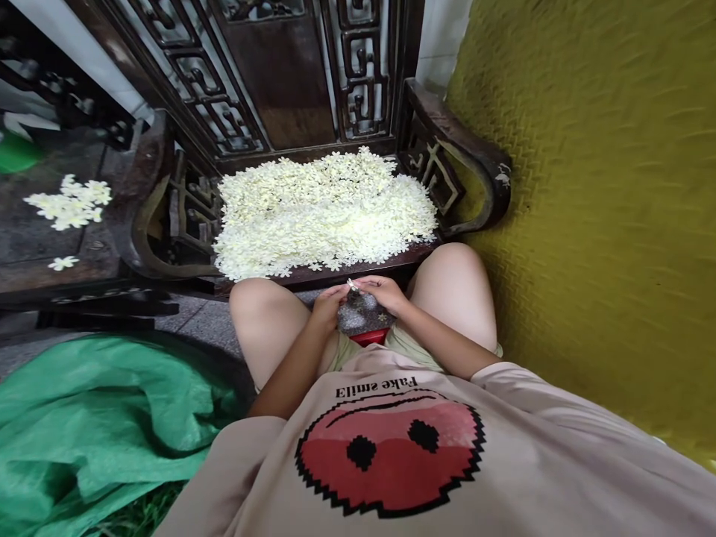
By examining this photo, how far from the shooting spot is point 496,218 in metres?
0.400

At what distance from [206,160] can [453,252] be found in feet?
2.307

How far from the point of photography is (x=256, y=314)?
39.8 cm

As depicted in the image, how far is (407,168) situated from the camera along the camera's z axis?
2.253ft

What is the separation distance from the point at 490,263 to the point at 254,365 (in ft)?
1.724

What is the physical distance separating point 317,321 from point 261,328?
93 mm

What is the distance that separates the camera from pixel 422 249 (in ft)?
1.992

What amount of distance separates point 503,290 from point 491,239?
14.2 centimetres

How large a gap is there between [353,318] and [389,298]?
48.3 centimetres

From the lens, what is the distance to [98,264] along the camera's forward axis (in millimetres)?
403

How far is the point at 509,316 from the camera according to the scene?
0.464 metres

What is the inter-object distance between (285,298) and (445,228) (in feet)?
1.440

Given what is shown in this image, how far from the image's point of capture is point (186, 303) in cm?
90.9

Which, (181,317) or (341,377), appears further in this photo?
(181,317)

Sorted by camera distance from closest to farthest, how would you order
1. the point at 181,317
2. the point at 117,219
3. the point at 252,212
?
1. the point at 117,219
2. the point at 252,212
3. the point at 181,317

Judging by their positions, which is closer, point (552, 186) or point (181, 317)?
point (552, 186)

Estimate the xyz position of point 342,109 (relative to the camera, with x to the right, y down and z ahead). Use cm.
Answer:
(-3.6, -51.1, 57.4)

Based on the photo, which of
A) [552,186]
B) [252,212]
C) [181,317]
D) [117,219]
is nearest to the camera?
[552,186]

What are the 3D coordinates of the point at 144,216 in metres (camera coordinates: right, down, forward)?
(-0.339, -0.109, 0.377)

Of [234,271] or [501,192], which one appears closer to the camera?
[501,192]

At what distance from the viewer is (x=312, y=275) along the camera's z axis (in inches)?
22.73

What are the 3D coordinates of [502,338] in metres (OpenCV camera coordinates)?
(0.315, 0.202, 0.505)

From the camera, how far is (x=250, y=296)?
417mm
